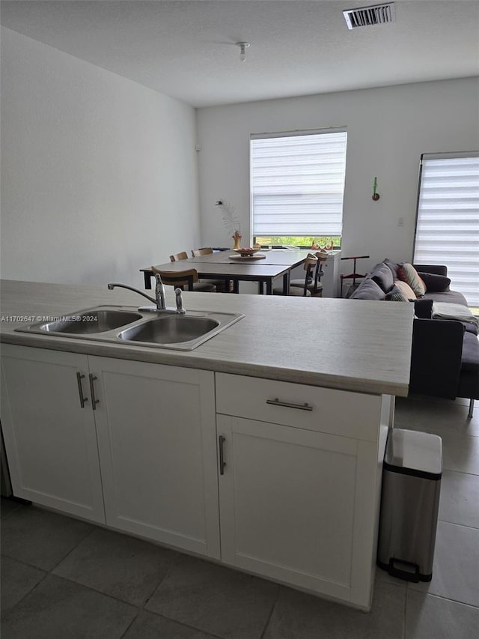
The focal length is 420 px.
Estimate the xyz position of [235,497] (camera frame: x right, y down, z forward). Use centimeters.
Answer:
(-1, 60, 141)

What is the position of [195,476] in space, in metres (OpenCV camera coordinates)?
(-0.15, 0.54, 1.45)

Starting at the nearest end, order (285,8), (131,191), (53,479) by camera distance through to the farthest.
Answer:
(53,479) → (285,8) → (131,191)

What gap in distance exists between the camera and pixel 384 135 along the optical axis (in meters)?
5.48

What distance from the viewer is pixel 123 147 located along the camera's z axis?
4.80 meters

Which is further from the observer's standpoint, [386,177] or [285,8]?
[386,177]

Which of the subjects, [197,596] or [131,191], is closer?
[197,596]

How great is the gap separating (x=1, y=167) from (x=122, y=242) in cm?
165

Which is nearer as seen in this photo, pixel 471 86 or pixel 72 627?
pixel 72 627

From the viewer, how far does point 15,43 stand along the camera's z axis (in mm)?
3428

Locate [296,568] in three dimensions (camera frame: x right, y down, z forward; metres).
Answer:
(0.19, 0.82, 1.38)

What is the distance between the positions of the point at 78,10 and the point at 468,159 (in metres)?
4.55

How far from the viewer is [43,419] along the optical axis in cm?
168

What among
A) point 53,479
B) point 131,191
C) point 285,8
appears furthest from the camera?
point 131,191

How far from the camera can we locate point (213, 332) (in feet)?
5.11

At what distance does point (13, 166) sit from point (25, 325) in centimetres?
240

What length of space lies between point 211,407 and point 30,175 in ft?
10.7

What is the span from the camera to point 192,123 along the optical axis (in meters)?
6.31

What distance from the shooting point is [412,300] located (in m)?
3.54

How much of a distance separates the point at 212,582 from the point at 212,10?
143 inches

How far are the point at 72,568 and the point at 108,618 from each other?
0.28 metres

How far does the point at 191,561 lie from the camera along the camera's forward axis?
164 centimetres

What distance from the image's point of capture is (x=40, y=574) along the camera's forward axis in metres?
1.60
